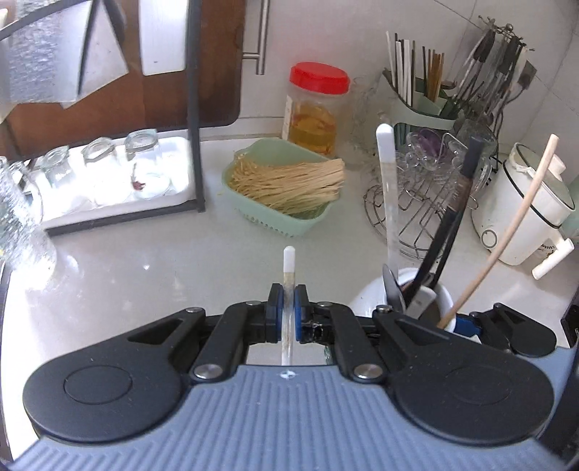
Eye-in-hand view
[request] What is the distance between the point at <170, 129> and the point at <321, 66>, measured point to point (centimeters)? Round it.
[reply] 25 cm
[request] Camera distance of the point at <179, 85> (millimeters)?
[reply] 299 mm
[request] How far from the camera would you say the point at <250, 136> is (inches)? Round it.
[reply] 19 in
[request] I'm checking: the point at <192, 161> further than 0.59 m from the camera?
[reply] no
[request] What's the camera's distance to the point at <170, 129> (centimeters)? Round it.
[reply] 34 cm
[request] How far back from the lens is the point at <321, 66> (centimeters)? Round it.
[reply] 38 cm
